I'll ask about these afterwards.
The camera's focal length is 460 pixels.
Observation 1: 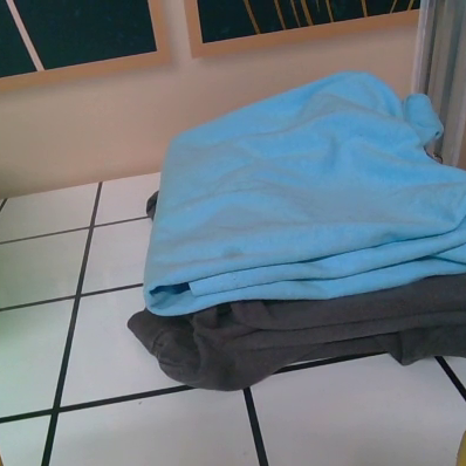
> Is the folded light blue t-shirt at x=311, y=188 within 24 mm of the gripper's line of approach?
No.
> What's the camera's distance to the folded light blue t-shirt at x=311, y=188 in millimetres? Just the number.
286
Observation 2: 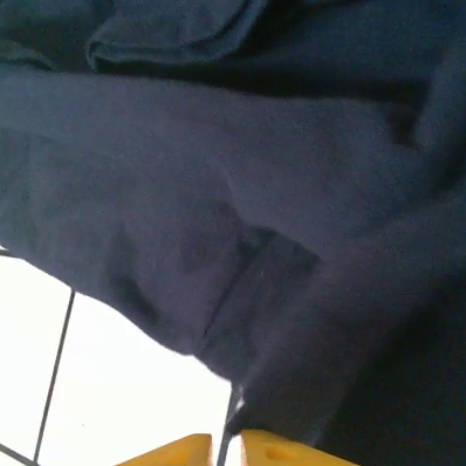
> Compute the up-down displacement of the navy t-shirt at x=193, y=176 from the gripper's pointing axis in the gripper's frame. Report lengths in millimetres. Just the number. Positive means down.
-30
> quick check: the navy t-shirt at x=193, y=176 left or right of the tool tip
left
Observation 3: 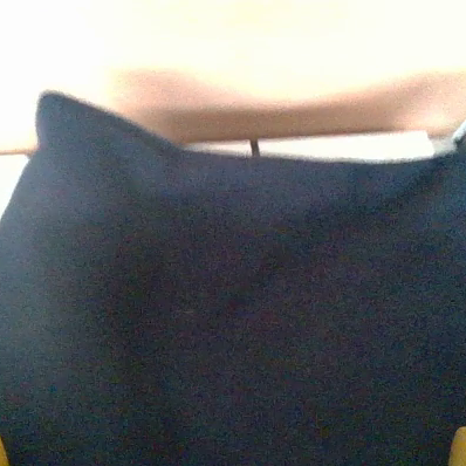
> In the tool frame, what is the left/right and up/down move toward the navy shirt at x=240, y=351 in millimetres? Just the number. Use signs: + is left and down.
[-4, 0]
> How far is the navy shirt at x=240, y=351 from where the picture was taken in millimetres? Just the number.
125
